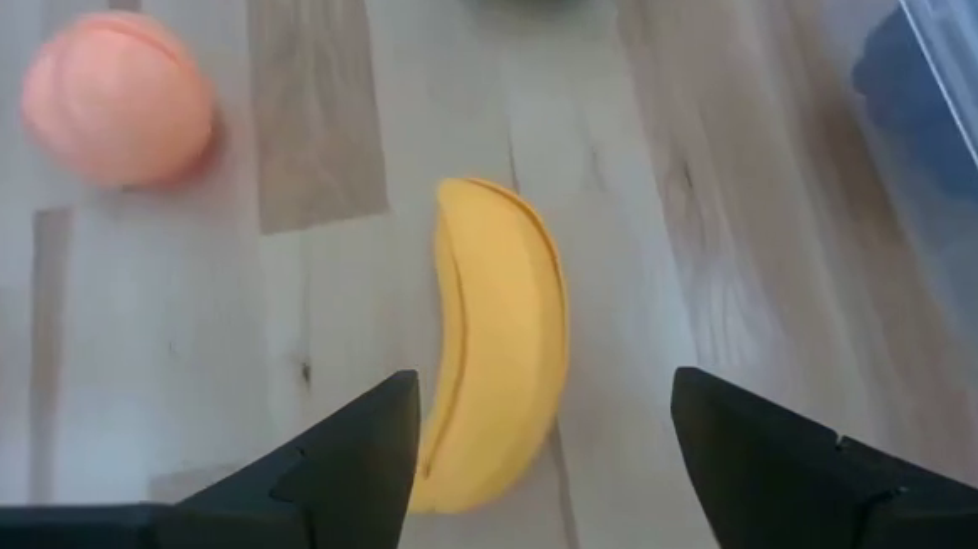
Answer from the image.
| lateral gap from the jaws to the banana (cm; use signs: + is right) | -0.9 |
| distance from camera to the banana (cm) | 13.8 |
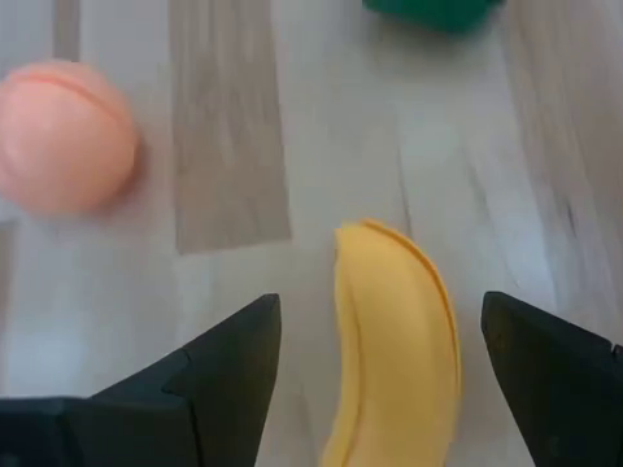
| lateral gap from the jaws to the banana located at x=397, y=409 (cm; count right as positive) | +0.4 |
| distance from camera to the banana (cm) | 11.3 |
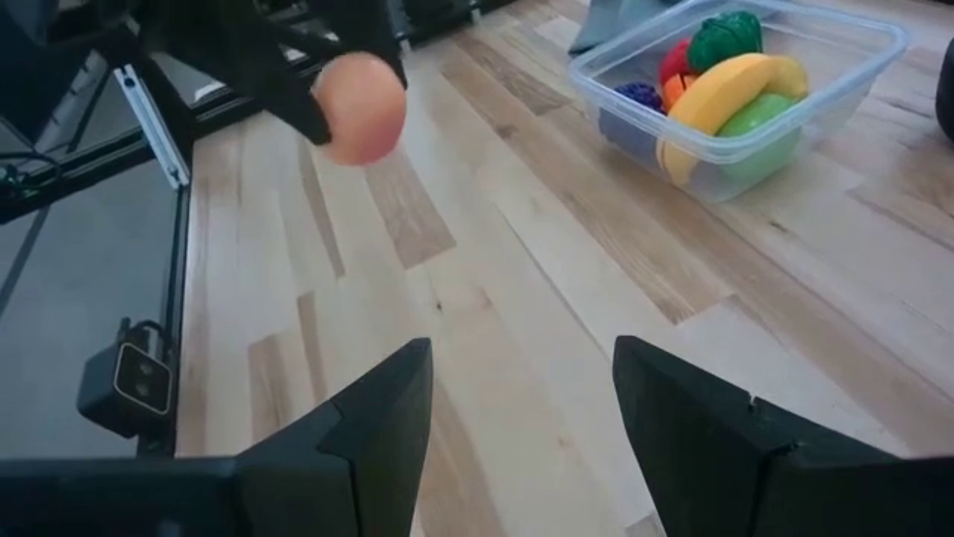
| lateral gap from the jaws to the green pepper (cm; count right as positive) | +16.2 |
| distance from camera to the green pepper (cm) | 33.5 |
